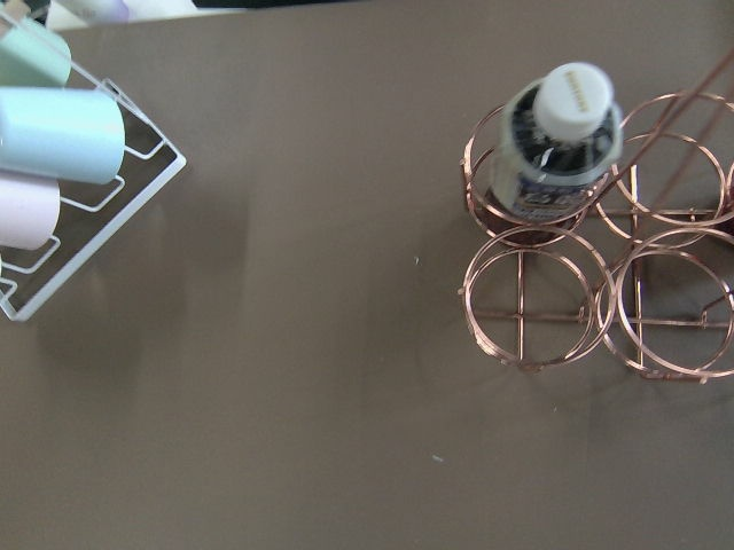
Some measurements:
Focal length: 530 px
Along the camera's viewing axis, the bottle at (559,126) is 11.8 in out.
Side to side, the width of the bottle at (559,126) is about 2.9 in.
